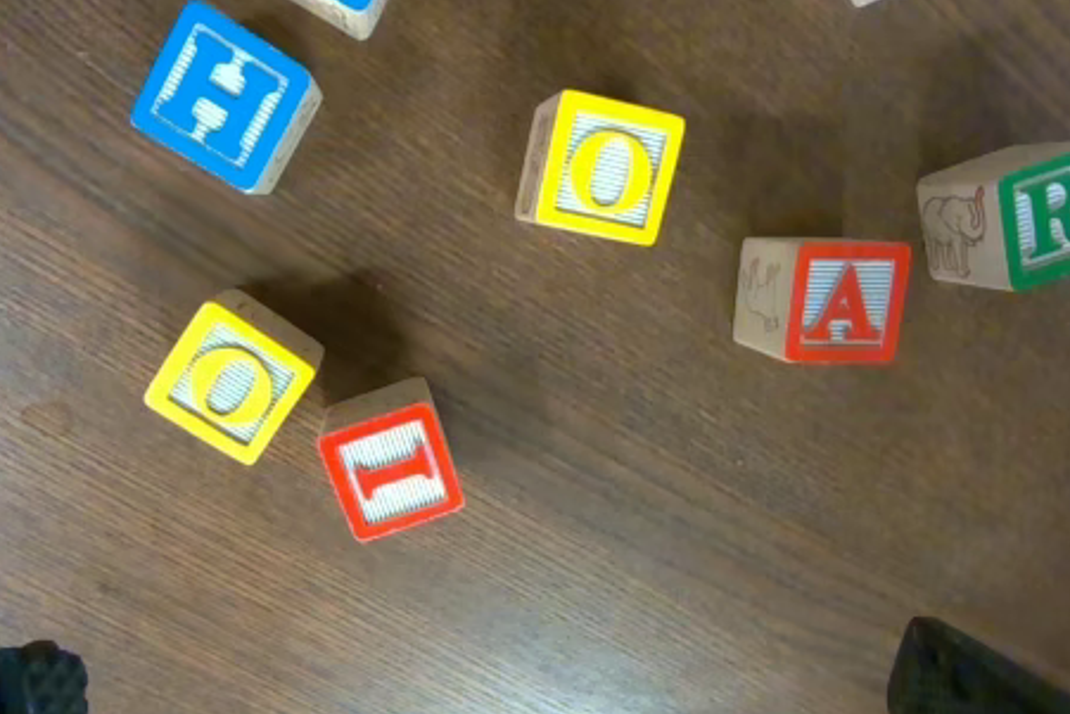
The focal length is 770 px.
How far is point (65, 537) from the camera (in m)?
0.220
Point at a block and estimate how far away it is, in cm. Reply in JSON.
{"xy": [601, 148], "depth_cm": 17.7}
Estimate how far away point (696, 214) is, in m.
0.212
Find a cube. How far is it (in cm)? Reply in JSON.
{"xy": [1023, 205], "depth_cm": 18.8}
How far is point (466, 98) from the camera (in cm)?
19.9
